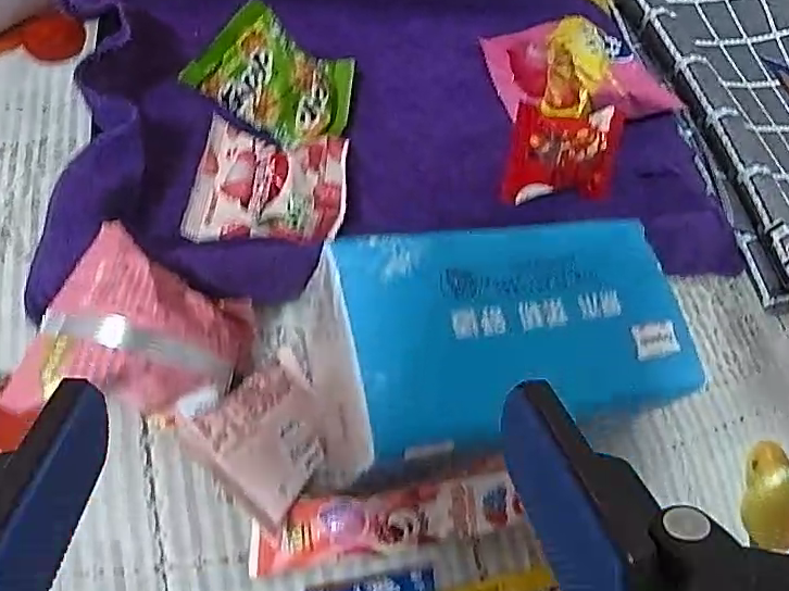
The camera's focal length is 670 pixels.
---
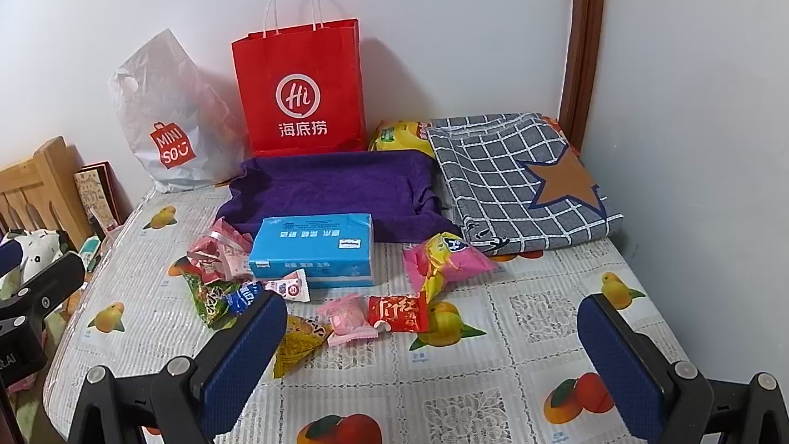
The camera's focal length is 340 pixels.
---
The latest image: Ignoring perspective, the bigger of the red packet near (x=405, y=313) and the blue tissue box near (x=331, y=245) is the blue tissue box.
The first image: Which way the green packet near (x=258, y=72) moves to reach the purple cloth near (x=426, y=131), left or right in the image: right.
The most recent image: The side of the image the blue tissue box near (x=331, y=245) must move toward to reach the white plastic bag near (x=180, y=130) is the left.
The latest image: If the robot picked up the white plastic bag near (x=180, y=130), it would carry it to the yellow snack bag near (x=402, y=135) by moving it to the right in the frame.
